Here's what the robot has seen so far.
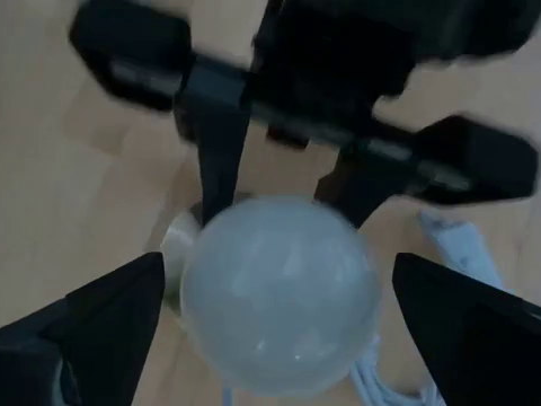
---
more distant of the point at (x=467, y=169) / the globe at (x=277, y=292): the point at (x=467, y=169)
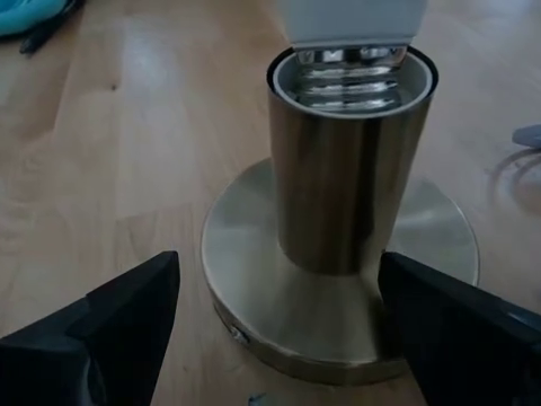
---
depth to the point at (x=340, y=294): 5 inches
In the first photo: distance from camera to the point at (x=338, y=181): 6 inches
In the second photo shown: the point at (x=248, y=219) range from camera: 6 inches
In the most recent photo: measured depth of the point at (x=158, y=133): 9 inches
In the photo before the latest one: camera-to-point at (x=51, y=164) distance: 9 inches
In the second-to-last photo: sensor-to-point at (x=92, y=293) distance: 3 inches
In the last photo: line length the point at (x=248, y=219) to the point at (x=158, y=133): 4 inches
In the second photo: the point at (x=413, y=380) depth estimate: 5 inches
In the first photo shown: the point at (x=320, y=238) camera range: 4 inches
